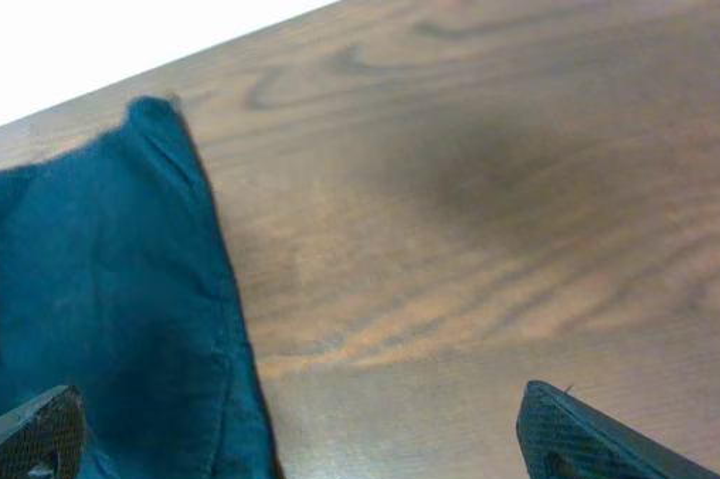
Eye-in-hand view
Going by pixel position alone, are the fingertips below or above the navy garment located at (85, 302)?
In the image, the fingertips are below the navy garment located at (85, 302).
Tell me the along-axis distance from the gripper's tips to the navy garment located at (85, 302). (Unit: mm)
Along where the gripper points, the separation between its tips and the navy garment located at (85, 302) is 293 millimetres.
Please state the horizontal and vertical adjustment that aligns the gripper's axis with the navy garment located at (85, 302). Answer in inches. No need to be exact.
To center the navy garment located at (85, 302) on the tool axis, the gripper moves 8 inches to the left and 6 inches down.
